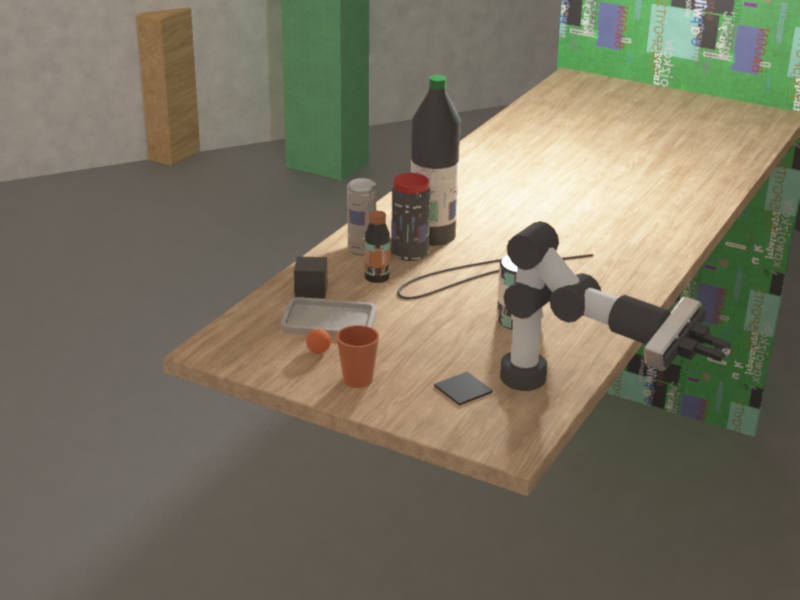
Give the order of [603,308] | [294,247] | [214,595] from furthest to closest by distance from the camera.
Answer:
[294,247] → [214,595] → [603,308]

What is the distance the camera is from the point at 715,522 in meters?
3.142

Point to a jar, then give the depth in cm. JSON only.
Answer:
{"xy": [410, 216], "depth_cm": 227.7}

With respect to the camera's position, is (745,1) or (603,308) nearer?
(603,308)

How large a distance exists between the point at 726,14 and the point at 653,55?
209 millimetres

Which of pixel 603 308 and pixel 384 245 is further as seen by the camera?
pixel 384 245

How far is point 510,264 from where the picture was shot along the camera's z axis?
208.5 centimetres

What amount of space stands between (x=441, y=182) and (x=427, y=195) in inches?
2.39

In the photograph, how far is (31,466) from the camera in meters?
3.295

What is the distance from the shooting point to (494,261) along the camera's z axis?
2326mm

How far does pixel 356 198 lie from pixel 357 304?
0.225 meters

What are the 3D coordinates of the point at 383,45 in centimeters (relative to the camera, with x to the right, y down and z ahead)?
(-6.8, -104.6, 525.6)

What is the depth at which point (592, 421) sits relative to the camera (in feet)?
11.529

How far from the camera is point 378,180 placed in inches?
193.22

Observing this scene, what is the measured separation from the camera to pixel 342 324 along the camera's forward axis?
2.119 metres

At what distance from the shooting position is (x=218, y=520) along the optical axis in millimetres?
3118

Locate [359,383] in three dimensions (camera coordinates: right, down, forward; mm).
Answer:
(-62, 127, 1953)

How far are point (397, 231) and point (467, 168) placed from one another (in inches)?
17.82
